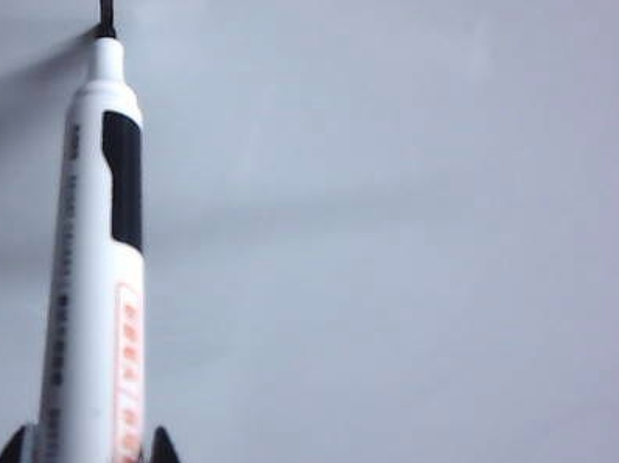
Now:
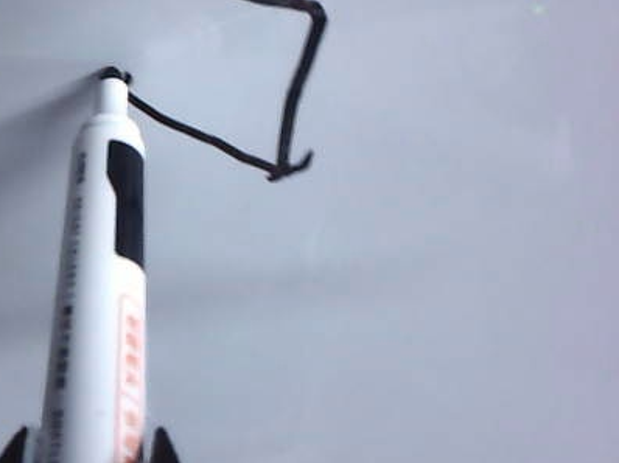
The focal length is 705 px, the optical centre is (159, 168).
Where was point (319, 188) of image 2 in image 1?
[147, 44]
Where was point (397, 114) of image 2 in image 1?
out of view
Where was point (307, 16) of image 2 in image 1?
out of view
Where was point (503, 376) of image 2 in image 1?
[341, 237]
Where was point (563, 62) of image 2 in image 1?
out of view
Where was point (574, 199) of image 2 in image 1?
[393, 43]
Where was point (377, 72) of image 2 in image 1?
out of view
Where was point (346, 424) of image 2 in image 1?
[202, 297]
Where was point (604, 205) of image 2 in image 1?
[421, 48]
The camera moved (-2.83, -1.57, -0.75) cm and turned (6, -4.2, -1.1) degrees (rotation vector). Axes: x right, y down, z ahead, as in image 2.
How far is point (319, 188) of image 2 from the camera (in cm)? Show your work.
Same point in image 1: (147, 44)
Lens distortion: small
Without the rotation = (147, 44) rotated by (-6, 4.2, 1.1) degrees = (200, 119)
Disparity in x = 200 - 319 = -119 px
Pixels from centre = 200 - 159 = 41 px
Depth = (focal length · move right - pixels from centre · move ahead) / disparity = (705 · (-2.83) - 41 · (-0.75)) / (-119) = (-1995.15 - (-30.75)) / (-119) = -1964.4 / (-119) = 16.5 cm
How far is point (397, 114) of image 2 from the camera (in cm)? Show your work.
Same point in image 1: out of view, so can't triangulate
Depth ≈ 14.9 cm
